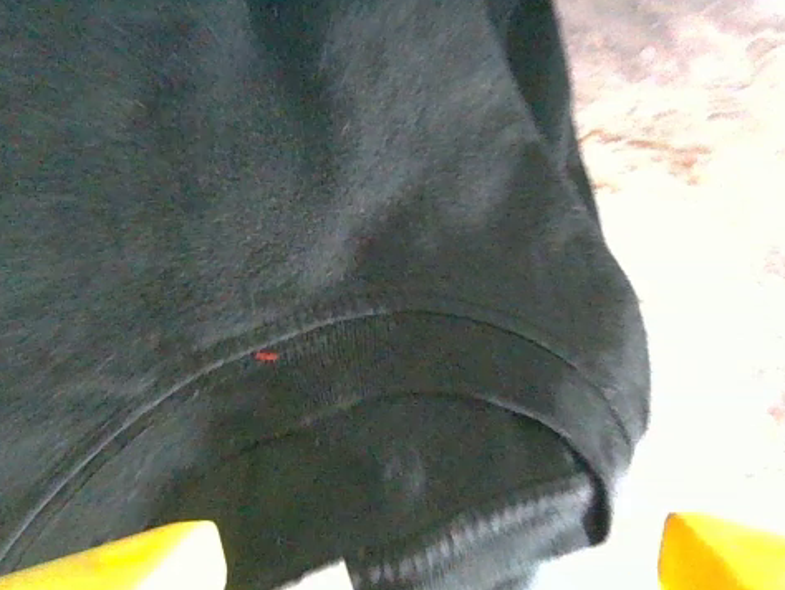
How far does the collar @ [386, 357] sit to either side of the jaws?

0.011 m to the left

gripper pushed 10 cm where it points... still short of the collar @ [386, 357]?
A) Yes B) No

B

